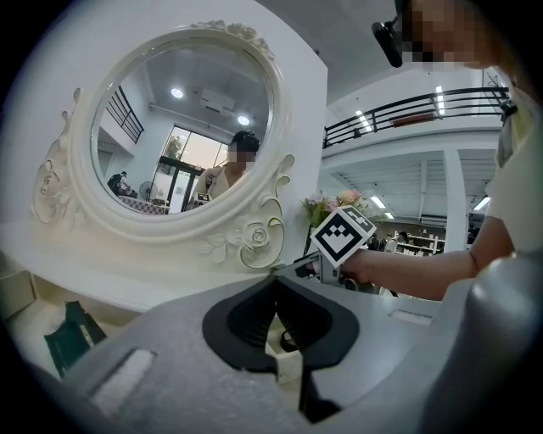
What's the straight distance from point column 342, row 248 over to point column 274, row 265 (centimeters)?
21.0
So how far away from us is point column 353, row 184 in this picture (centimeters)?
333.2
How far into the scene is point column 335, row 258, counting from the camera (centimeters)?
16.5
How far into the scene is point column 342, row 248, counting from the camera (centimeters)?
16.2
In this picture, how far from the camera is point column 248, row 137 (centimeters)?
28.9
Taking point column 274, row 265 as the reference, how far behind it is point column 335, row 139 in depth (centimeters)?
255.2
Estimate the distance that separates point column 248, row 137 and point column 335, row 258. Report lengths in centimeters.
32.0
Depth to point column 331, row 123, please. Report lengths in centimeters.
294.6
